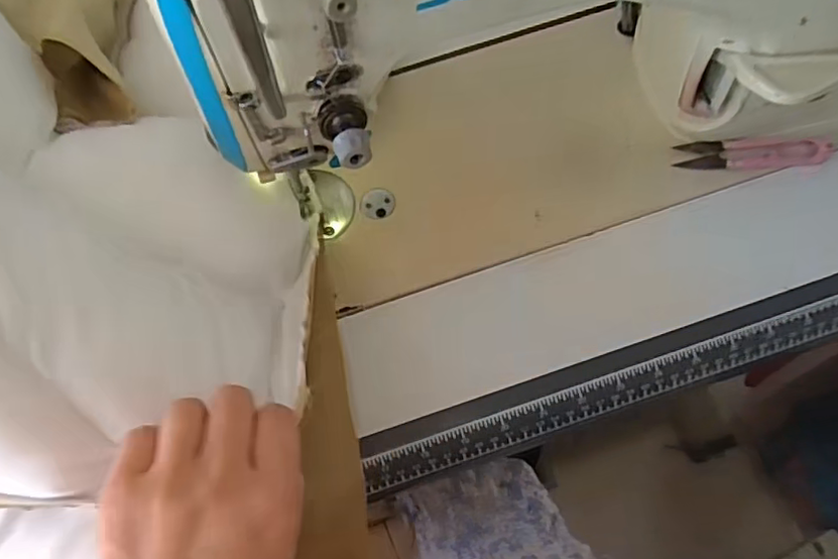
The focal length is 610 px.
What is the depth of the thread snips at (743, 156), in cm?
42.2
